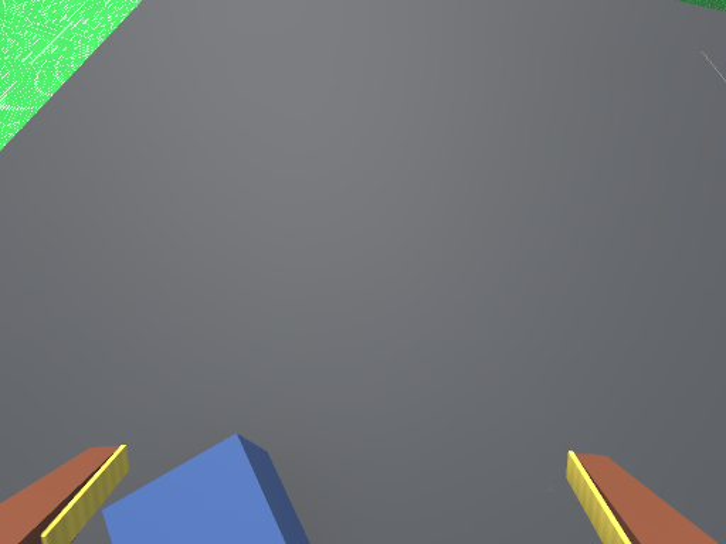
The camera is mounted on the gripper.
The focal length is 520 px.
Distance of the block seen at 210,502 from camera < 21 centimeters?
yes
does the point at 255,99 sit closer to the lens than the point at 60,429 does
no
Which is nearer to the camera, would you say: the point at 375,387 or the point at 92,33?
point at 375,387
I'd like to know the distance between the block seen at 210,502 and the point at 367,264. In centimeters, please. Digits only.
11.9
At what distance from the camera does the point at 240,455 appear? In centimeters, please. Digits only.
16.1
